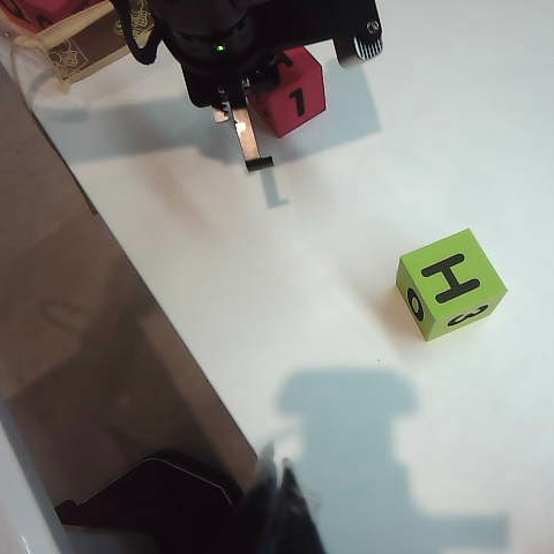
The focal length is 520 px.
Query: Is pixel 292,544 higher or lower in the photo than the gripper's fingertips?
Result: In the photo, pixel 292,544 appears lower than the gripper's fingertips.
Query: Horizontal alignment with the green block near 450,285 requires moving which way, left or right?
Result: It's right for the green block near 450,285.
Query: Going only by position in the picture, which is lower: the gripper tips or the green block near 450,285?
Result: In the picture, the gripper tips appear lower than the green block near 450,285.
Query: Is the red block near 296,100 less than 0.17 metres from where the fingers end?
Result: No.
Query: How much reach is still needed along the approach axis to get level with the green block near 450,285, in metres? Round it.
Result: Approximately 0.22 metres.
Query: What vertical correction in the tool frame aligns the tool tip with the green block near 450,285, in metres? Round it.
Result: The gripper should go 0.10 metres down.
